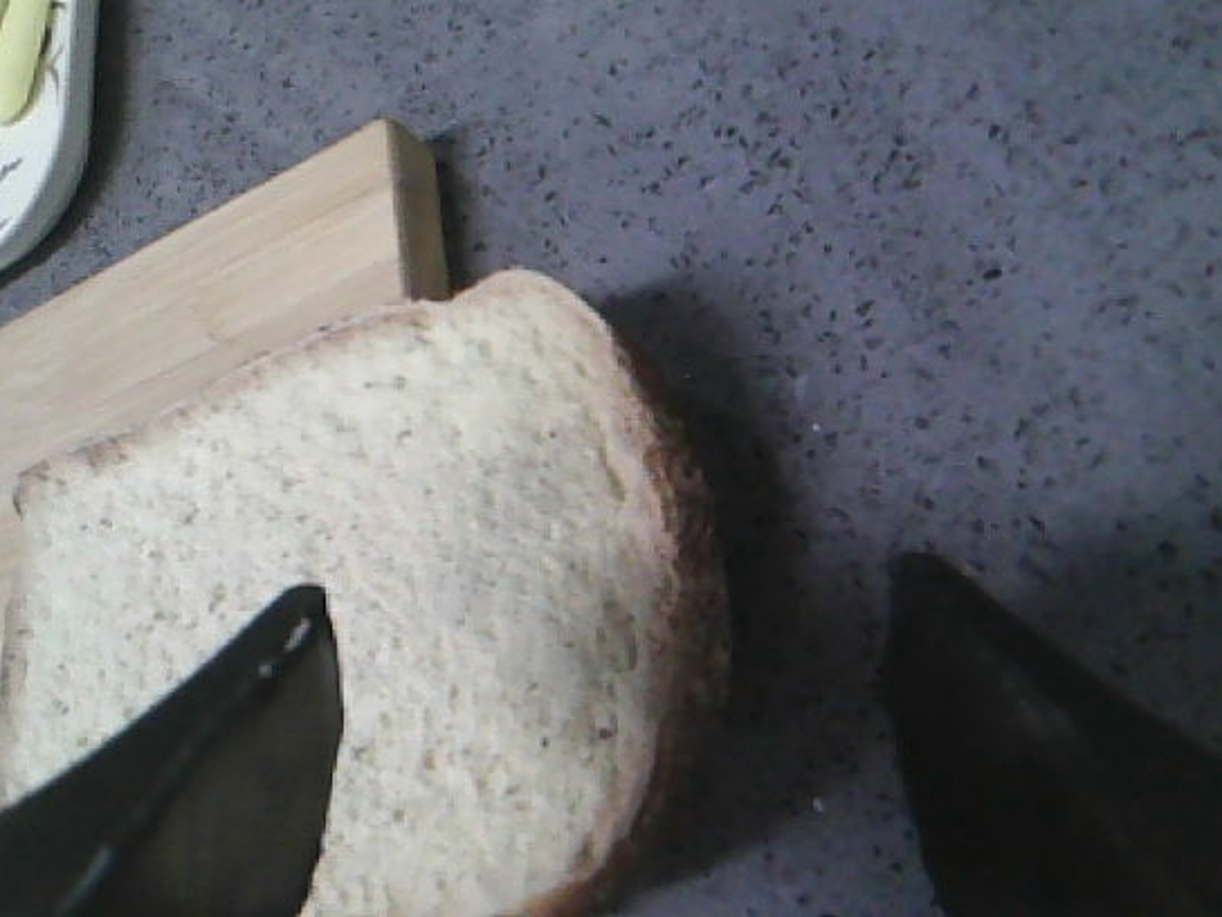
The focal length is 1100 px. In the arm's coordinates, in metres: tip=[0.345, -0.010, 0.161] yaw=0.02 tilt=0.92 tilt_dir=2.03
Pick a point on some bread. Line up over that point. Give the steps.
Bread: pixel (463, 466)
Spot straight below the gripper: (827, 718)
Error right in the image ≈ -0.043 m
Error up in the image ≈ 0.037 m
Image right, in the arm's axes = (cos(yaw), sin(yaw)) = (cos(0.02), sin(0.02)) = (1.000, 0.020)
Image up, in the arm's axes = (-sin(yaw), cos(yaw)) = (-0.020, 1.000)
Move = error right × image right + error up × image up = -0.043 × (1.000, 0.020) + 0.037 × (-0.020, 1.000) = (-0.044, 0.036) m
Target = tip + move = (0.345, -0.010) + (-0.044, 0.036) = (0.301, 0.026) m
Length of the move = √((-0.044)² + 0.036²) = 0.057 m
Lined up to begin with (within 0.02 m)? 0.057 ≥ 0.02, so no
